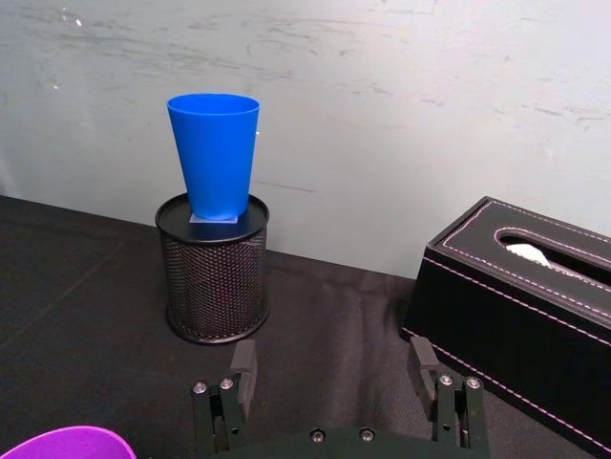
Comparing the blue cup at (213, 124) with the purple cup at (79, 442), the object at greater depth is the blue cup.
The blue cup at (213, 124) is approximately 49 millimeters in width.
The estimate for the length of the blue cup at (213, 124) is 94 millimeters.
